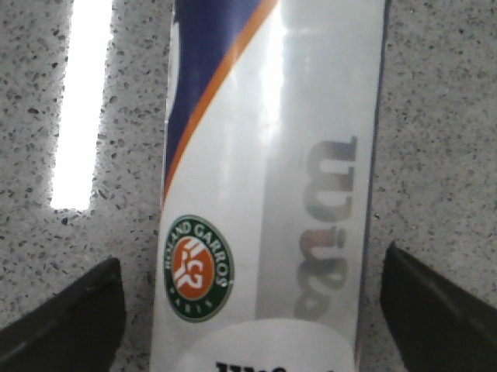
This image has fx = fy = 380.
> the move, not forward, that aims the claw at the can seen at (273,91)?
Slide 0.4 cm to the right and 5.7 cm up.
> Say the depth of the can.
Approximately 9.8 cm.
